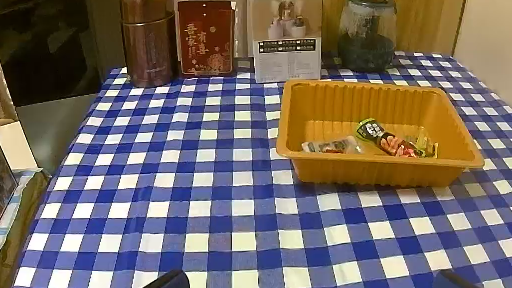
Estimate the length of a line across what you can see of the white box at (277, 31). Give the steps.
Real size ≈ 13.3 cm
Endpoints: (250, 33), (321, 29)
Size in the image = √((321 - 250)² + (33 - 29)²) = 71 px
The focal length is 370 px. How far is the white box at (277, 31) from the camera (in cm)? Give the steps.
Depth = focal length × real size / size in the image = 370 × 13.3 / 71 = 69.3 cm
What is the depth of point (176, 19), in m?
0.64
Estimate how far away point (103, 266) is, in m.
0.37
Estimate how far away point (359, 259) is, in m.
0.41
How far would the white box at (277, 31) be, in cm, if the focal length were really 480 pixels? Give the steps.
Depth = focal length × real size / size in the image = 480 × 13.3 / 71 = 89.9 cm
